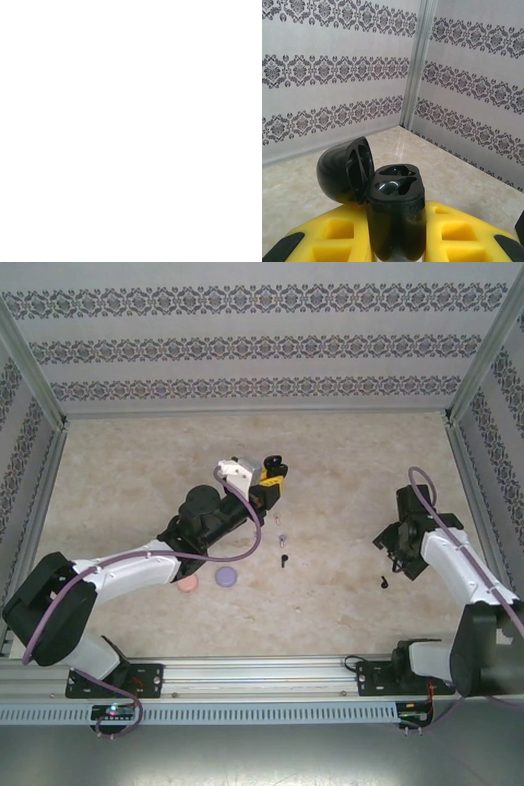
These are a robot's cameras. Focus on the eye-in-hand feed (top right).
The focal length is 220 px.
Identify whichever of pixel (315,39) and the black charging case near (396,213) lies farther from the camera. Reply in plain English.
As for pixel (315,39) and the black charging case near (396,213), the farther away is pixel (315,39).
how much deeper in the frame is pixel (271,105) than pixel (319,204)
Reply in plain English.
From the camera, pixel (271,105) is more distant than pixel (319,204) by 6.2 cm.
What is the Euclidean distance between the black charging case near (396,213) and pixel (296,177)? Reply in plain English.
Between the black charging case near (396,213) and pixel (296,177), the distance is 46.6 cm.
